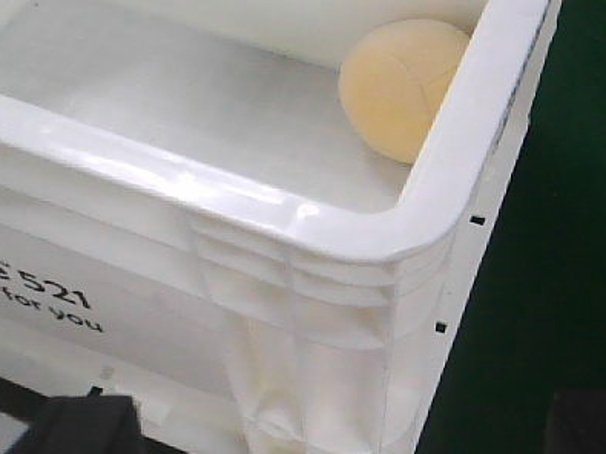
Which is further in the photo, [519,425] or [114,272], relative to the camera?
[519,425]

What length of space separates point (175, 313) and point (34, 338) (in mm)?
147

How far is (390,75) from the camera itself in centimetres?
46.3

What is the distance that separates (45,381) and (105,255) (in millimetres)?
179

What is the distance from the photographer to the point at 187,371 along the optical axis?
0.317 m

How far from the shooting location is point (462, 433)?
359mm

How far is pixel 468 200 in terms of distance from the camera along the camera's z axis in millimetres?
204

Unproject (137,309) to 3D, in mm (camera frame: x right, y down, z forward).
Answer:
(-60, 30, 279)

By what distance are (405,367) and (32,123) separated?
0.135 m

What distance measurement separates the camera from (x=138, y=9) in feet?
1.884

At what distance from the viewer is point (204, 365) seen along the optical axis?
0.300 m

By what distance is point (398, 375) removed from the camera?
251mm

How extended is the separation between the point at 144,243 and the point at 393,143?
0.264 meters

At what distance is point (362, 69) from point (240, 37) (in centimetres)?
12.0

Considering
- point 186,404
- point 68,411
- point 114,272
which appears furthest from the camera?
point 186,404

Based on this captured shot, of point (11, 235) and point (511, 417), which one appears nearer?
point (11, 235)

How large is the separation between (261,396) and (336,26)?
0.307m

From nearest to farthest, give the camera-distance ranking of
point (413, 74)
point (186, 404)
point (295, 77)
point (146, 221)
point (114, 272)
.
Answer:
point (146, 221)
point (114, 272)
point (186, 404)
point (413, 74)
point (295, 77)

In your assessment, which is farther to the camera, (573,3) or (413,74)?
(573,3)

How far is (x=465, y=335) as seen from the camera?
0.390 m

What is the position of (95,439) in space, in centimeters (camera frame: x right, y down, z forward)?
(-2.6, 2.7, 9.7)

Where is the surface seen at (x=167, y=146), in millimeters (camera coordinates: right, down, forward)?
(-83, -49, 476)

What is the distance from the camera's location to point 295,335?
0.750ft
